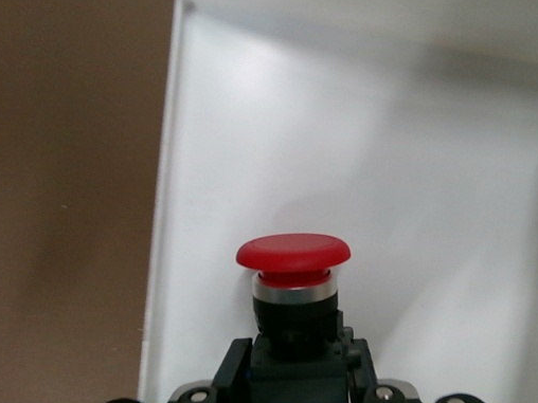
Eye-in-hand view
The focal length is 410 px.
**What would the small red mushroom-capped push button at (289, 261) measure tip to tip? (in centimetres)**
3.5 cm

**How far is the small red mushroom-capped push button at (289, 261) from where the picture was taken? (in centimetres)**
12.9 cm

